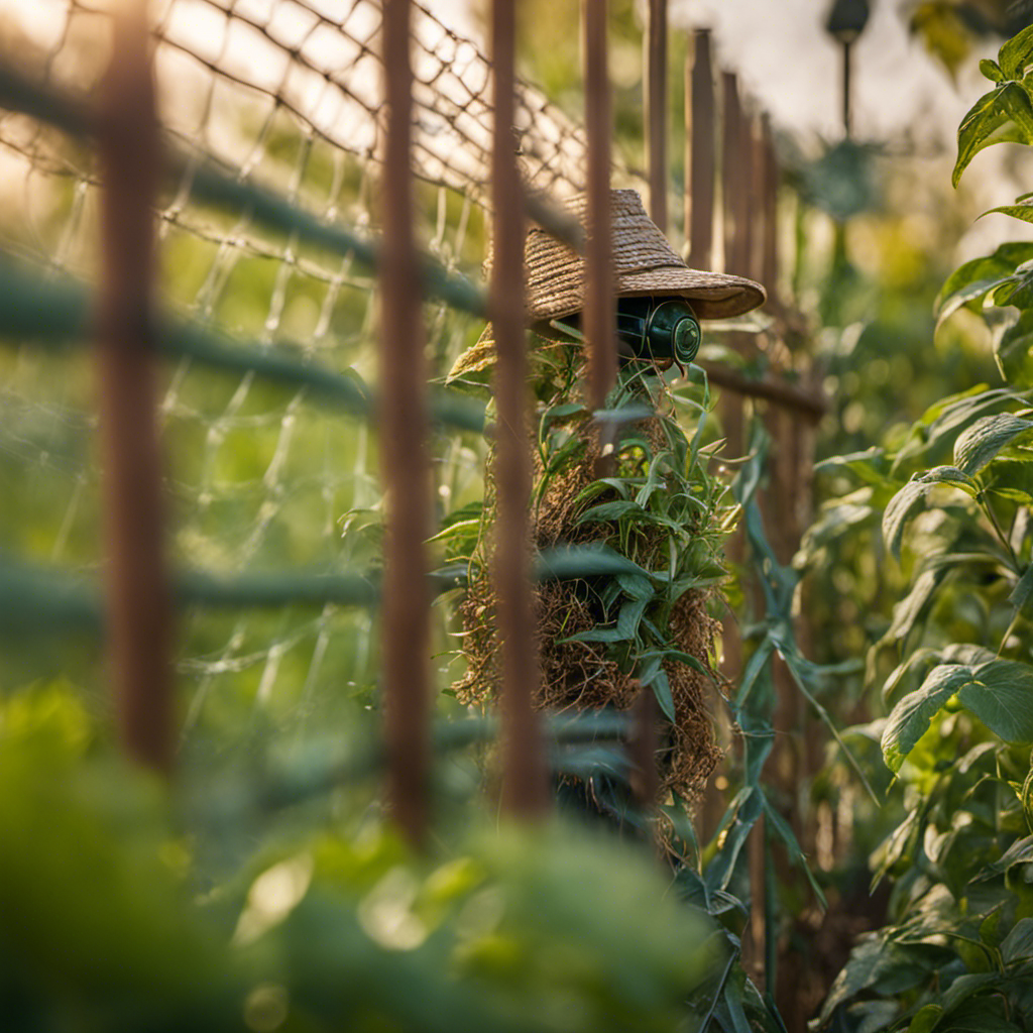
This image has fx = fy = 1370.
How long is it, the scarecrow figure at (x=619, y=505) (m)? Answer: 0.63 m
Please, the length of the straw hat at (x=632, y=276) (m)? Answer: 0.32 m
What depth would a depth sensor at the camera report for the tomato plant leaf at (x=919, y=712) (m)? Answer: 1.47 m
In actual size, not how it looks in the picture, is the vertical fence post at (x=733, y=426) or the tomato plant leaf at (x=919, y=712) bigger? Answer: The vertical fence post
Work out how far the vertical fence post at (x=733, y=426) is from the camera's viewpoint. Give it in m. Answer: 2.04 m
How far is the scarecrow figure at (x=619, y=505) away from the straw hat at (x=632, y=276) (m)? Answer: 0.24 m
